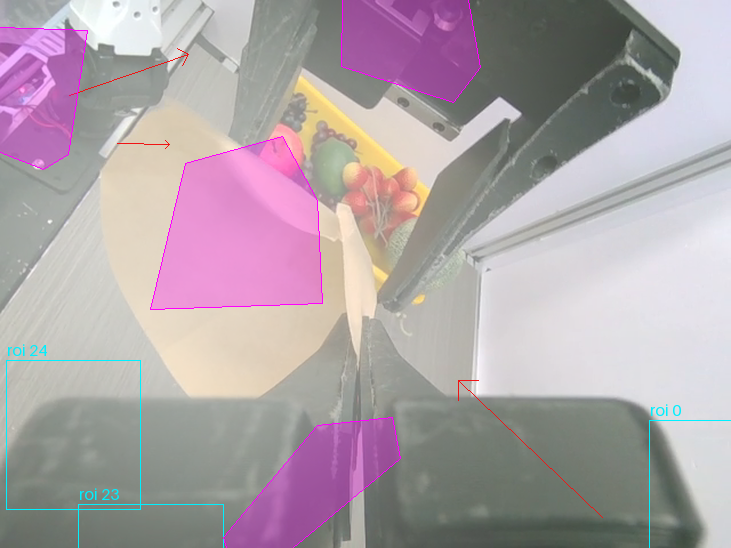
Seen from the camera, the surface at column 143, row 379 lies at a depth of 473 millimeters.
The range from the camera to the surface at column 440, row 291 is 892 millimeters.
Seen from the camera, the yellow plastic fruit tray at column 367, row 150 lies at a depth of 779 millimeters.
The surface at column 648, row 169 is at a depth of 797 millimeters.
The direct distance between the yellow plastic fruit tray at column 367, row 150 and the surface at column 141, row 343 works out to 482 millimeters.
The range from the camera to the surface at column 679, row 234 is 741 millimeters.
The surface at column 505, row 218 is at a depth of 967 millimeters.
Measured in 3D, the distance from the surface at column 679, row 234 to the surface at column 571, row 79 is 748 millimeters.
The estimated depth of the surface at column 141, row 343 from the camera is 483 millimeters.
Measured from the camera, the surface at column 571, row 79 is 147 millimeters away.
